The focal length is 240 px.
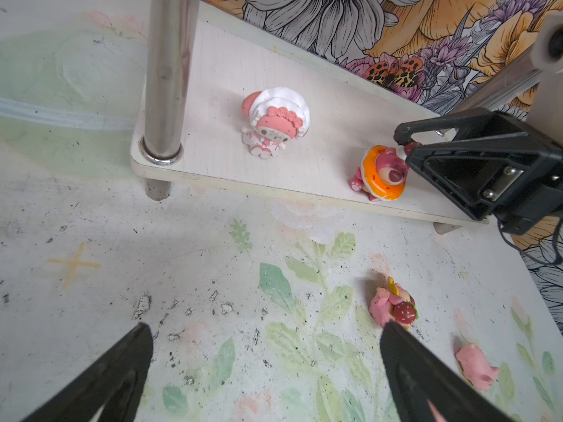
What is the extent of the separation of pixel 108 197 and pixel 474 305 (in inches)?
20.70

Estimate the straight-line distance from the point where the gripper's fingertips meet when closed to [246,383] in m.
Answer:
0.141

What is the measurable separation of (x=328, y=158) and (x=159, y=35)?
0.651ft

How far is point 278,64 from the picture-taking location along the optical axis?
0.300m

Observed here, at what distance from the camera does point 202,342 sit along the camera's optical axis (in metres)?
0.198

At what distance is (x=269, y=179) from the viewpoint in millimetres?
217

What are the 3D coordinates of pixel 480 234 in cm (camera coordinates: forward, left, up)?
(50.8, -40.3, -4.4)

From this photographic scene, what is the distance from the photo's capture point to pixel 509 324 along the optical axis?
42.6 cm

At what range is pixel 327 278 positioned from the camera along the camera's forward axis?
0.936ft

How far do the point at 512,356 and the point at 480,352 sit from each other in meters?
0.131

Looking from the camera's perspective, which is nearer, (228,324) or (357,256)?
(228,324)

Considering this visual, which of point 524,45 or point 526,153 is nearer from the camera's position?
point 526,153

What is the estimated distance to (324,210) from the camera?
1.077ft

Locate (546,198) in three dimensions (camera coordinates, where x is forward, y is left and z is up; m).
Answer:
(0.188, -0.197, 0.009)

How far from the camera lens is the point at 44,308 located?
0.160 m

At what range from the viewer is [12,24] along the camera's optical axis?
0.728 feet

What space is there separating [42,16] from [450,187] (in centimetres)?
44.8

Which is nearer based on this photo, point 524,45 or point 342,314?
point 342,314

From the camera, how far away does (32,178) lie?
18.3 centimetres

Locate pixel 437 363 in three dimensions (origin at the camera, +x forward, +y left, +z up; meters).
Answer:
(0.076, -0.047, -0.043)

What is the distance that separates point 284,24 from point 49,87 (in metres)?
0.427

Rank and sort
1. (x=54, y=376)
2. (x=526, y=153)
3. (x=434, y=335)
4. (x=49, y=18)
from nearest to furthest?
(x=54, y=376) → (x=526, y=153) → (x=49, y=18) → (x=434, y=335)

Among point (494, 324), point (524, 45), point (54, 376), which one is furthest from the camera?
point (524, 45)

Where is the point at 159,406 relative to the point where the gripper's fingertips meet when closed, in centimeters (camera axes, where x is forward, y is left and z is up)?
(7.5, 8.2, -8.4)

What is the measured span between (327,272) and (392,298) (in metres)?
0.074

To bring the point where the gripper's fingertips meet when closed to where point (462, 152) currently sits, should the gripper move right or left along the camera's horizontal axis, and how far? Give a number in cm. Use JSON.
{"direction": "right", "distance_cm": 14.7}

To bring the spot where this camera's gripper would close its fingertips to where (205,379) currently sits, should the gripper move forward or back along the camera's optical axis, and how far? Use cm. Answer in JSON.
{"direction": "forward", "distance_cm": 9.5}
